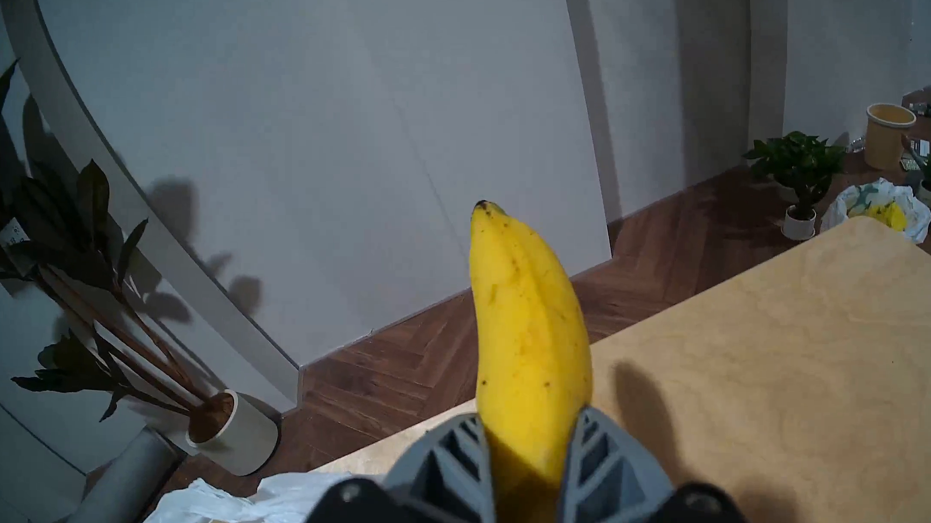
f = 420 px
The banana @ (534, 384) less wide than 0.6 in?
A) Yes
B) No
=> B
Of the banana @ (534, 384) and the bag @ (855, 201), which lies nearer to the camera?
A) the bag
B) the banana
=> B
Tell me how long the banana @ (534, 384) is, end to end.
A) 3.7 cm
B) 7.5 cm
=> B
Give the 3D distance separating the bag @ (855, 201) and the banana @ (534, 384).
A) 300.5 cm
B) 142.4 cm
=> B
